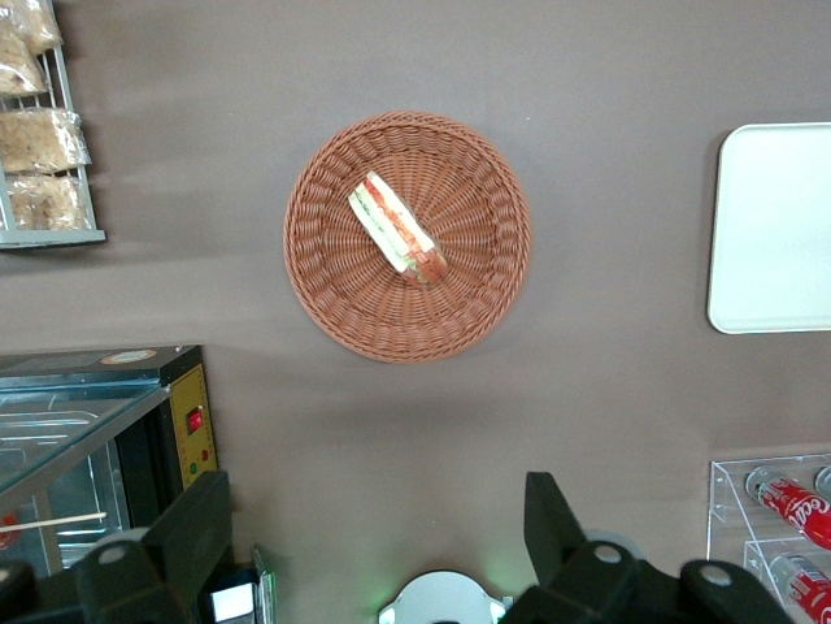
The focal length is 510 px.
Prompt: What vertical jog, in the gripper's own frame, puts the fingertips in line with the sandwich? (Unit: cm)
Response: Up 8.2cm

Prompt: Looking at this photo, what's the depth of the sandwich? (Unit: cm)
Response: 54.5cm

